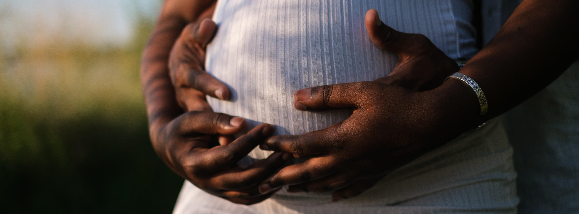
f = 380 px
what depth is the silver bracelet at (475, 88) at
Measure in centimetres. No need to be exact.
I'd estimate 36 centimetres.

